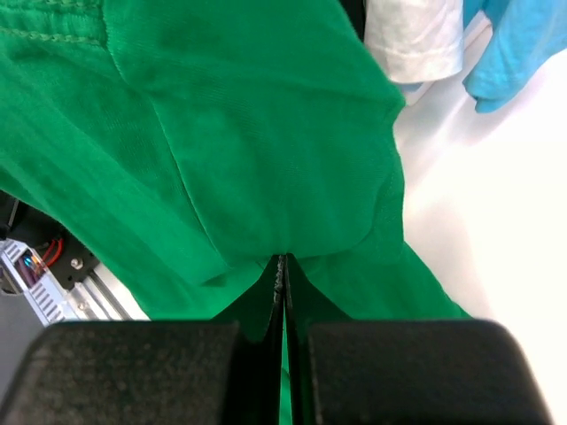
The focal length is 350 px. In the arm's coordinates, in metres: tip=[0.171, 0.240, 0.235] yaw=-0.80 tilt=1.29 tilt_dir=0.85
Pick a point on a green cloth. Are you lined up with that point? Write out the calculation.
Green cloth: at (207, 137)
Where the gripper would land if lowered straight down: (343, 319)
Gap right in the image ≈ -0.012 m
Gap up in the image ≈ 0.030 m
Image right, in the arm's axes = (cos(yaw), sin(yaw)) = (cos(-0.80), sin(-0.80)) = (0.697, -0.717)
Image up, in the arm's axes = (-sin(yaw), cos(yaw)) = (0.717, 0.697)
Move = gap right × image right + gap up × image up = -0.012 × (0.697, -0.717) + 0.030 × (0.717, 0.697) = (0.013, 0.030) m
Goal = tip + move = (0.171, 0.240) + (0.013, 0.030) = (0.184, 0.270) m
Distance to move = √(0.013² + 0.030²) = 0.033 m
Lined up (within 0.02 m)? 0.033 ≥ 0.02, so no
